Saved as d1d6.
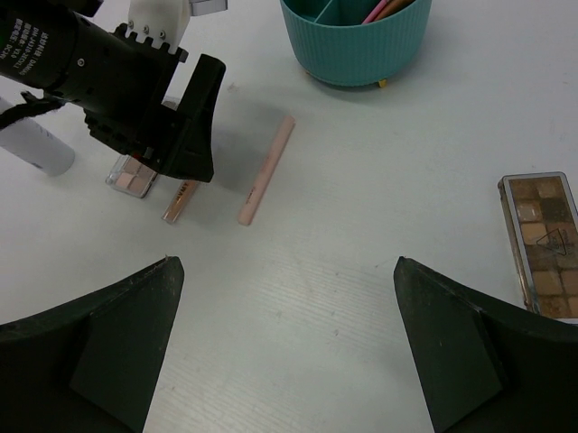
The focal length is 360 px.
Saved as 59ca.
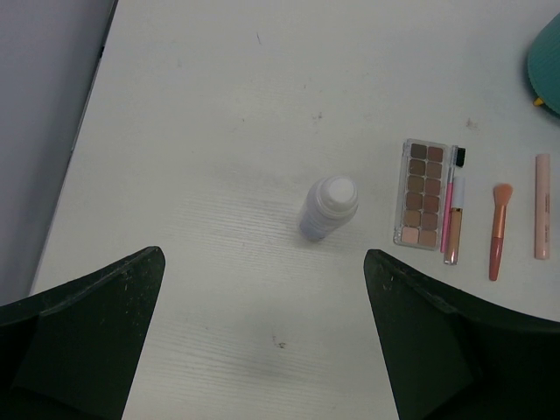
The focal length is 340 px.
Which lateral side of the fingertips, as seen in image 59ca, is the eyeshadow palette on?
right
